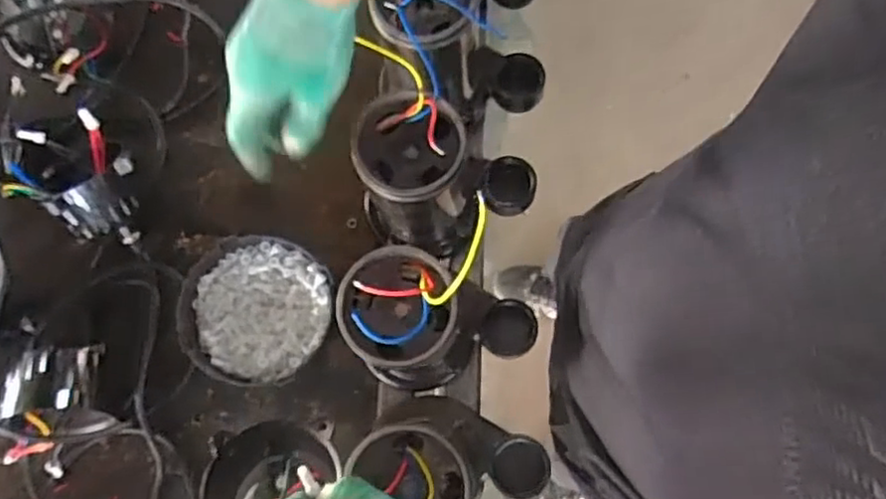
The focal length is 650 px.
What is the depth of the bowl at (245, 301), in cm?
64.8
